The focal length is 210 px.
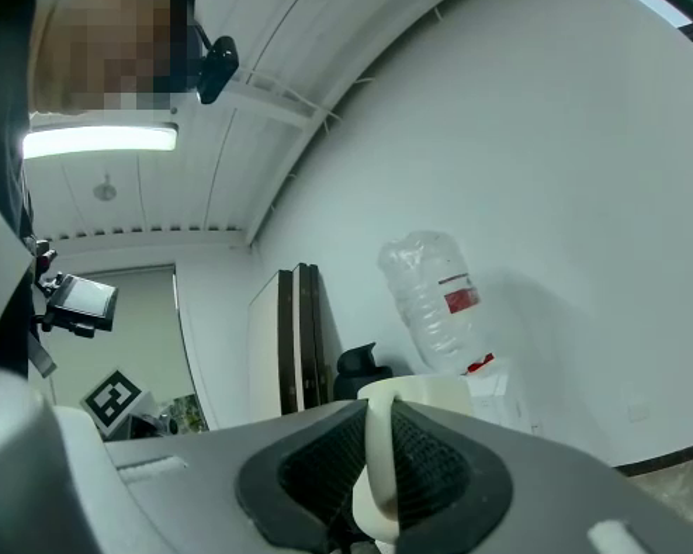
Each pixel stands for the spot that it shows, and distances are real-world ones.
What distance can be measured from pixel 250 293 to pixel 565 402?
3.004m

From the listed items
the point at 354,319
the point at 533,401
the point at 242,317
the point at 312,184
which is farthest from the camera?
the point at 242,317

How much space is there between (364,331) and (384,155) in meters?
1.102

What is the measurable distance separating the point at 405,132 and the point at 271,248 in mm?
1873

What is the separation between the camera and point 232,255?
2.711 metres

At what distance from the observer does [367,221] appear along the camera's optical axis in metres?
1.299

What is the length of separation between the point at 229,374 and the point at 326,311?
4.873ft

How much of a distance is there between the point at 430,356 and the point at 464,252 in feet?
1.694

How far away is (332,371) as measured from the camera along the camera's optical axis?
150.6 centimetres

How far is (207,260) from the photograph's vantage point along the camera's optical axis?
2500mm

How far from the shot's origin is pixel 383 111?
1169mm

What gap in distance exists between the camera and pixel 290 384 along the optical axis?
1.308m

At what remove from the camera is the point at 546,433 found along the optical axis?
0.503 meters

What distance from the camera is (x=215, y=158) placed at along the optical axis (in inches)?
66.40

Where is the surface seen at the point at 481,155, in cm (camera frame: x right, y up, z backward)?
(56.5, 55.3, -75.6)

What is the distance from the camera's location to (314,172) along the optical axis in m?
1.765

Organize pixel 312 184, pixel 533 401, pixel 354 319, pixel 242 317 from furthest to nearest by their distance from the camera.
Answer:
pixel 242 317 > pixel 312 184 > pixel 354 319 > pixel 533 401

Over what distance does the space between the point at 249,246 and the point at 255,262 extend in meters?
0.252

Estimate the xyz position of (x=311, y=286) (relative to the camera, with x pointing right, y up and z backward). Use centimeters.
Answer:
(-27.0, -6.8, -163.7)

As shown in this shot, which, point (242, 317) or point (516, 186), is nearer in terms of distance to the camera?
point (516, 186)

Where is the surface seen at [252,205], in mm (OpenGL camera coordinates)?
(-1127, 846, -2455)

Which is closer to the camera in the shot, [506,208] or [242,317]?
[506,208]
